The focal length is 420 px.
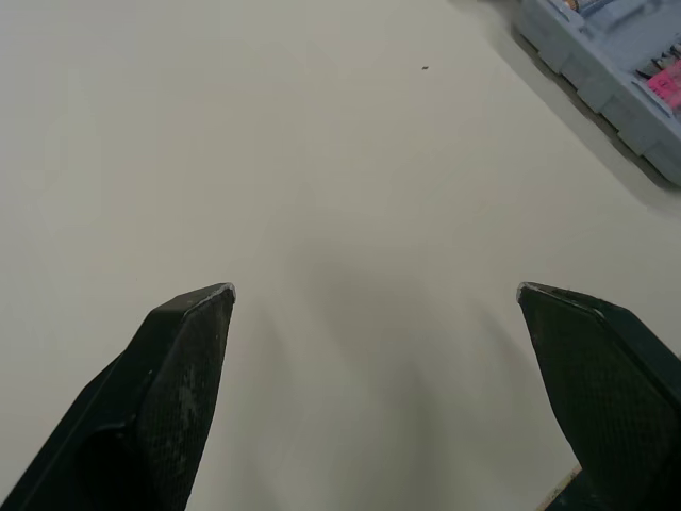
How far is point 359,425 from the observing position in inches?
5.09

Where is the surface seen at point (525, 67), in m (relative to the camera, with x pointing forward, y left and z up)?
(0.191, -0.083, 0.085)

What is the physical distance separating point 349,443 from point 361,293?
0.048m

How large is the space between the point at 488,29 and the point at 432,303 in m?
0.139

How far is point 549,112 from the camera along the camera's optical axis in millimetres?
184

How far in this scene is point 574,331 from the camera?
0.256ft

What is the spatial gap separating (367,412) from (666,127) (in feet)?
0.501

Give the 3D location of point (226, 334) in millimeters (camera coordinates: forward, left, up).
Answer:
(98, 27, -19)

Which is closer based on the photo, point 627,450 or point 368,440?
point 627,450

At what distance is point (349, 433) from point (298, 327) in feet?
0.120

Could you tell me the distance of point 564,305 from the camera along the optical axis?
0.082 meters

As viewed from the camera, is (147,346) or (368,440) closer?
(147,346)

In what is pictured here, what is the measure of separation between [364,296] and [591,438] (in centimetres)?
8.3

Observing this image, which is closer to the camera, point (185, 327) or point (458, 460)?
point (185, 327)

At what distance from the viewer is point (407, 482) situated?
0.408 feet

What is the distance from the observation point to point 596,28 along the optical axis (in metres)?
0.193

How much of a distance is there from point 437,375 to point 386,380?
17 millimetres

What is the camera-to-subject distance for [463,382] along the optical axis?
135 millimetres

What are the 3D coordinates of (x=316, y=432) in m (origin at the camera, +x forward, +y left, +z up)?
(0.126, 0.008, -0.053)

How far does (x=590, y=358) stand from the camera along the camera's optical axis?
7.3cm

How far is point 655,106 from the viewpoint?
0.161 meters
